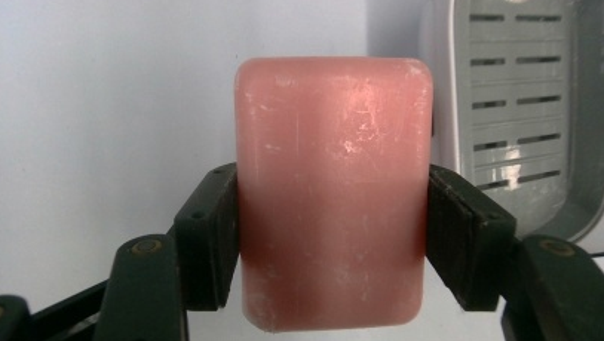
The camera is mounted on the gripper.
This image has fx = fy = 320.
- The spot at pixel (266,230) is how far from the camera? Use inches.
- Approx. 3.4 in
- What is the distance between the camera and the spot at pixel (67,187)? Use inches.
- Approx. 6.2 in
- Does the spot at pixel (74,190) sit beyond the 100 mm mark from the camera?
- Yep
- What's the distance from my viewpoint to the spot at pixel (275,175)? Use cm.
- Approx. 8.4 cm
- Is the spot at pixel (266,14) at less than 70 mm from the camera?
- Nope
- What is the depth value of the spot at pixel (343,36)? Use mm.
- Approx. 157 mm
